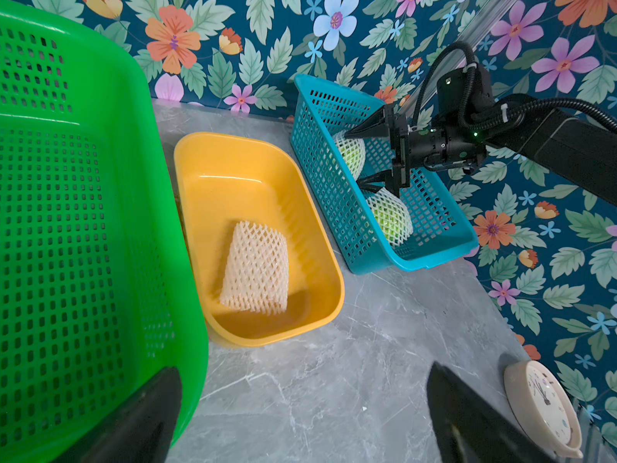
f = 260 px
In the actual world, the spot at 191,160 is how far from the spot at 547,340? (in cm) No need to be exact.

81

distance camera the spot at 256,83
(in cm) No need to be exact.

48

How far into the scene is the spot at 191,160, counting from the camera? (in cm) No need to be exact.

33

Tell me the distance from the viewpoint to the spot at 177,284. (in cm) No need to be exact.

18

